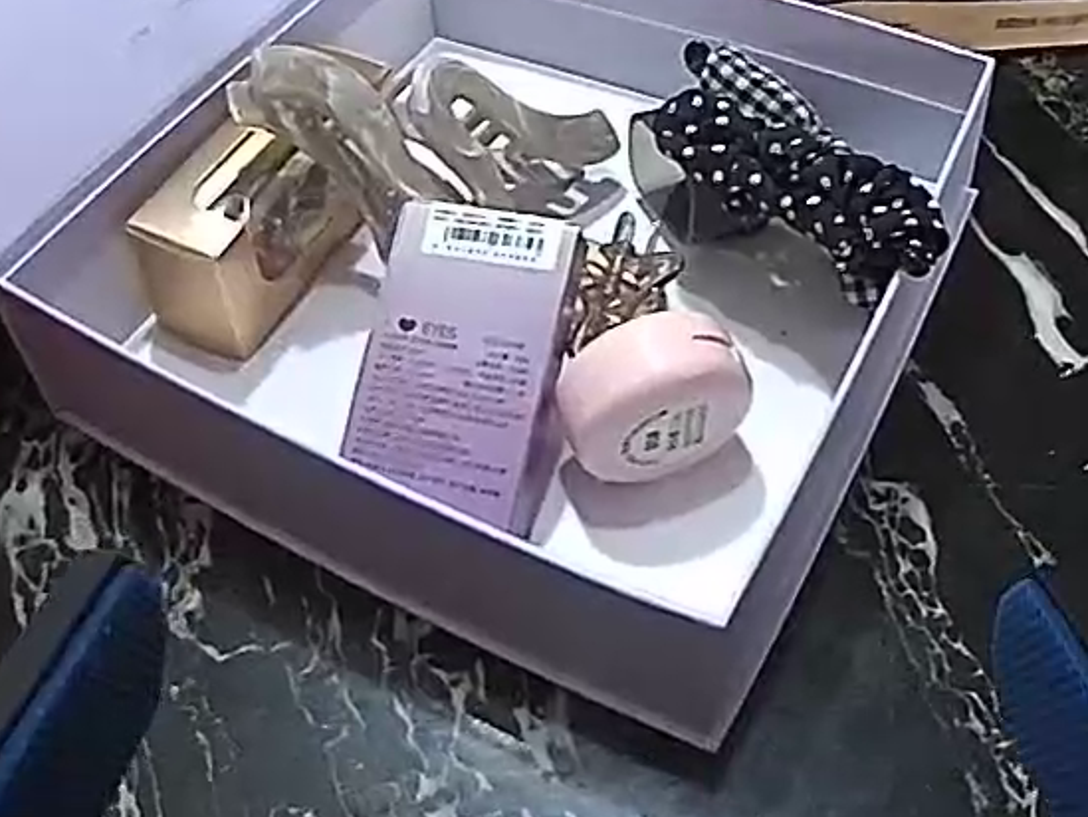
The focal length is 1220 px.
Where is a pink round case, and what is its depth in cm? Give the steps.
Location: (654, 415)
Endpoints: (558, 432), (746, 364)
Size in the image = √((746 − 558)² + (432 − 364)²) = 200 px
Actual size ≈ 5.0 cm
Distance = focal length × actual size ÷ size in the image = 1220 × 5.0 ÷ 200 = 30.5 cm
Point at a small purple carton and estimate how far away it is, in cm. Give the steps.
Location: (456, 365)
Endpoints: (366, 346), (553, 381)
Size in the image = √((553 − 366)² + (381 − 346)²) = 190 px
Actual size ≈ 5.1 cm
Distance = focal length × actual size ÷ size in the image = 1220 × 5.1 ÷ 190 = 32.7 cm
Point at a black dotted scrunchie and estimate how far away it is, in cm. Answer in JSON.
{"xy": [793, 177], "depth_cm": 32.9}
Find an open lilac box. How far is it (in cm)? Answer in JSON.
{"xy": [377, 574], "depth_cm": 29.9}
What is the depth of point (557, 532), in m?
0.318
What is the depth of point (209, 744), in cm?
27.8
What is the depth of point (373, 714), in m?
0.284
